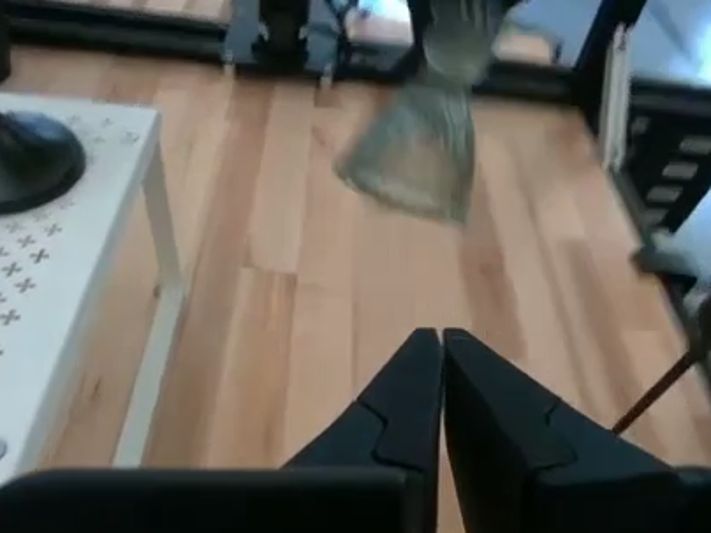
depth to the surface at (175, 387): 39 centimetres
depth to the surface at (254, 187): 53 centimetres
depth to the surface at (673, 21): 319 centimetres
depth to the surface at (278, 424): 38 centimetres
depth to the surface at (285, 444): 37 centimetres
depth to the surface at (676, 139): 72 centimetres
